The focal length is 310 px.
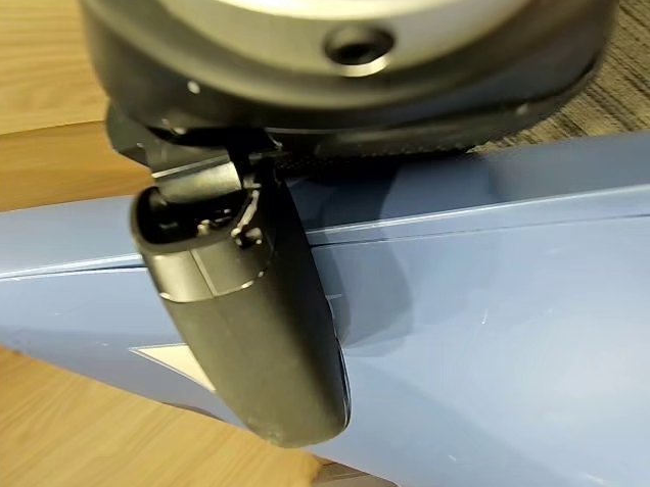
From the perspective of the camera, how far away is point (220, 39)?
0.04 m

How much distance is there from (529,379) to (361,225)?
0.09 meters

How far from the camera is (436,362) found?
0.370 ft

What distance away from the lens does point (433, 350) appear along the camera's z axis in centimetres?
10.9

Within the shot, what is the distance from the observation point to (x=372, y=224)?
0.271 feet

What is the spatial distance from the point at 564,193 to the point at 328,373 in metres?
0.07

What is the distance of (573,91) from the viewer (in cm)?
6.2

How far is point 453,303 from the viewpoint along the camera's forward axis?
9.6 centimetres

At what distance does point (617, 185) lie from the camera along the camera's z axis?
0.256 ft

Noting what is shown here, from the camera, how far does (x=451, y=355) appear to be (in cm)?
10.9

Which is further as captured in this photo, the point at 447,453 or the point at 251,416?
the point at 447,453

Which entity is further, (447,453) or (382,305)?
(447,453)

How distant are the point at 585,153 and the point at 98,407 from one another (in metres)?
0.60

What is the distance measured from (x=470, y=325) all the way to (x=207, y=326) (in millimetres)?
80

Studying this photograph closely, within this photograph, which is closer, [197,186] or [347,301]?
[197,186]

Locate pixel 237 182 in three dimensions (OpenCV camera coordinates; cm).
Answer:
(-1.7, -1.2, 6.1)

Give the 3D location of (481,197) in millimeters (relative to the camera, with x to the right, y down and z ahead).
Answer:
(41, -12, 82)

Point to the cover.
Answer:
(489, 325)
